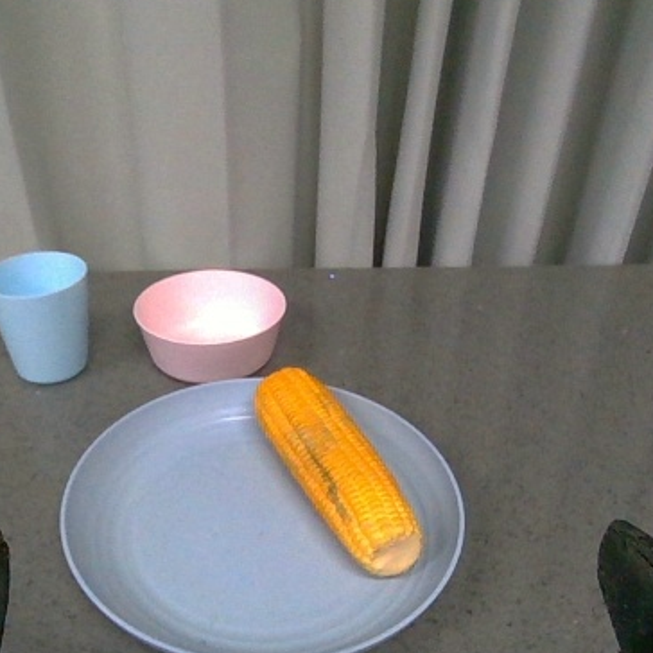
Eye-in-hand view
Straight-line distance, gripper fingertips to the plate located at (196, 544)?
Answer: 31.8 cm
In a straight line, how far is the corn located at (320, 442) from the fingertips?
Answer: 31.4 cm
